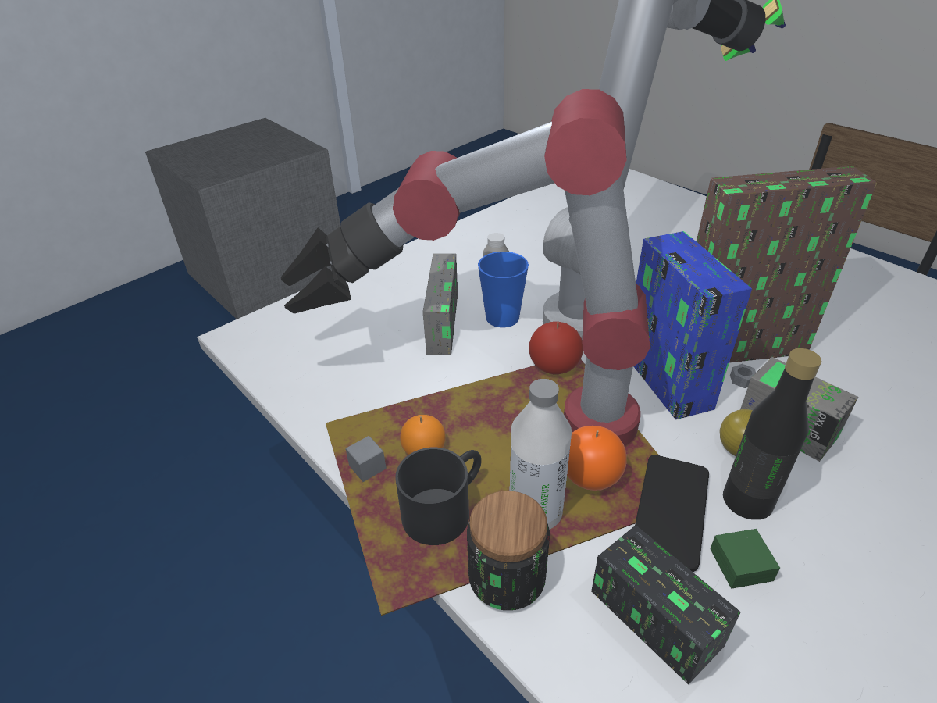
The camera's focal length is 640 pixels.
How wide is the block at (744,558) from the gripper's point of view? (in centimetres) Roughly 5.8cm
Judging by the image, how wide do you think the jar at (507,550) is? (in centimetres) Roughly 8.1cm
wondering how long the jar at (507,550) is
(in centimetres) Roughly 12.6cm
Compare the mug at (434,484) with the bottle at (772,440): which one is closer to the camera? The bottle
